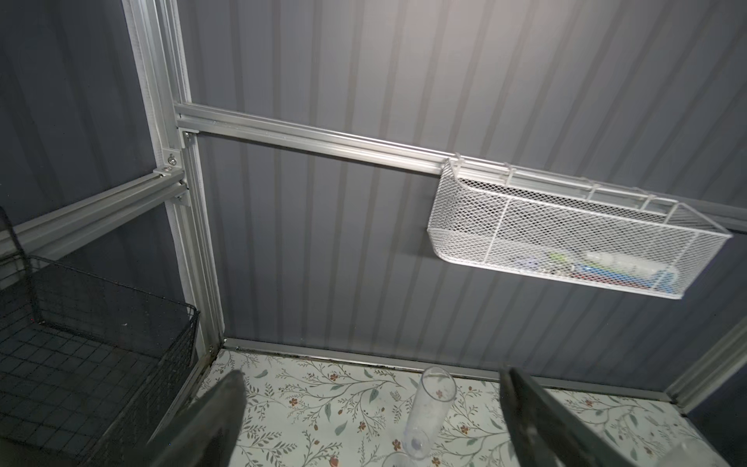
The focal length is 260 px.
Which way is the back flute seen at column 432, row 404 from the hand, and how far along each of the hand's axes, in cm? A rough figure will do.
=> Right 8 centimeters, then down 24 centimeters, then forward 14 centimeters
